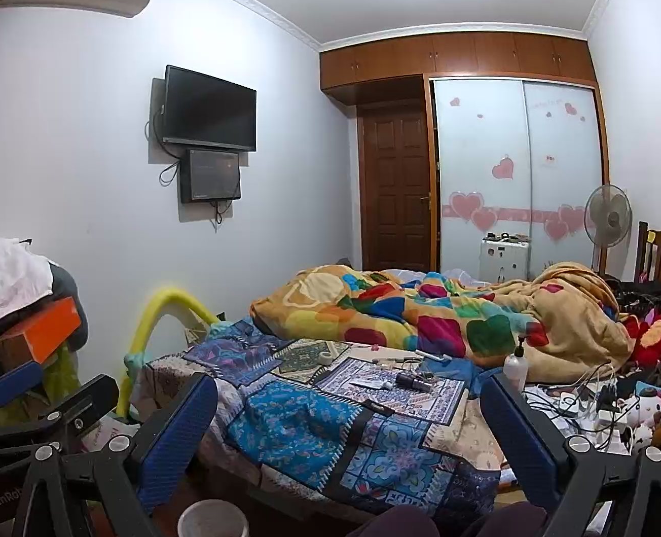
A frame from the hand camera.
**Judge whether the spot at pixel (89, 367) lies more than 200 cm away from the camera.**
no

**Please report the distance between the lens and the spot at pixel (308, 435). Measure in cm.**
It's 58.8 cm away.

**What's the camera depth reading for the spot at pixel (493, 208)? Measure in cm.**
Approximately 223.5 cm.

